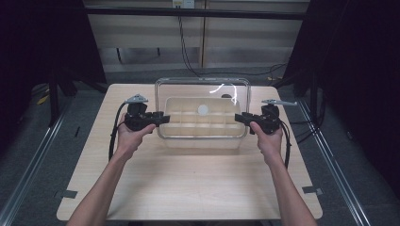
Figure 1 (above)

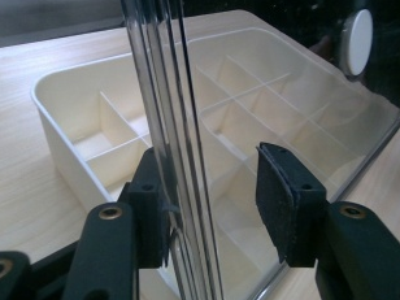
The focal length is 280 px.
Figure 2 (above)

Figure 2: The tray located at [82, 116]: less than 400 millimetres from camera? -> Yes.
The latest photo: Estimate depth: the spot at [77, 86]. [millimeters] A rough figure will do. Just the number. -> 223
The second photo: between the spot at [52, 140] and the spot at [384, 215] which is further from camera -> spot at [384, 215]
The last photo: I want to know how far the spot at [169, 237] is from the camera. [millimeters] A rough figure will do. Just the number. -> 84
